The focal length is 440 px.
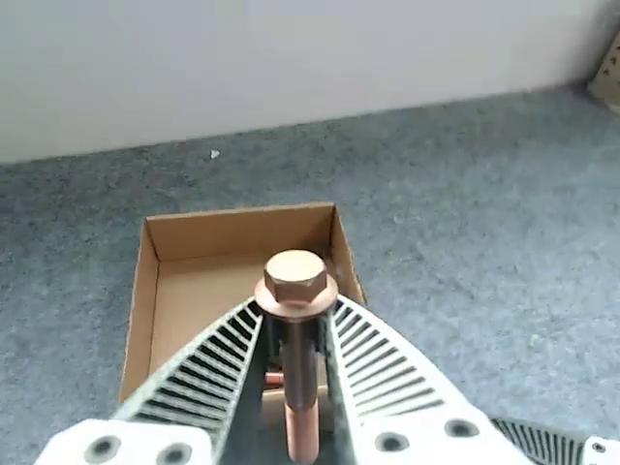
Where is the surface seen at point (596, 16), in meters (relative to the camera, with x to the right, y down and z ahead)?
(0.338, -0.255, 0.513)

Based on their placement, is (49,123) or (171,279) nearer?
(171,279)

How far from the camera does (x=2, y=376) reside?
306 millimetres

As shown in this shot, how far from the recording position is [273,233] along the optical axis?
14.61 inches

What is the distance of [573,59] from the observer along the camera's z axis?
555 mm

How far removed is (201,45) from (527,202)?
1.157ft

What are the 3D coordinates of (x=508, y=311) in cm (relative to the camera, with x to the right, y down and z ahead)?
(16.3, 6.5, 36.1)

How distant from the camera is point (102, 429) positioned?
0.235 feet

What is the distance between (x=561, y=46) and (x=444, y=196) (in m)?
0.270

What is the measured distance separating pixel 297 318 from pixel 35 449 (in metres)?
0.262

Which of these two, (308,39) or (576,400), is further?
(308,39)

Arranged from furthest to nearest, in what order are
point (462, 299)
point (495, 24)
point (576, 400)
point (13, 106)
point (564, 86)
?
point (564, 86) > point (495, 24) > point (13, 106) > point (462, 299) > point (576, 400)

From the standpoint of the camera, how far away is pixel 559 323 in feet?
1.171

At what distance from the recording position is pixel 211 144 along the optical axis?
0.476 m

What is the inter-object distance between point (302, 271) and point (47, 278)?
1.068 feet

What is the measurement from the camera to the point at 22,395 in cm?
29.8

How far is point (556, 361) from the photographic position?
33.5 cm
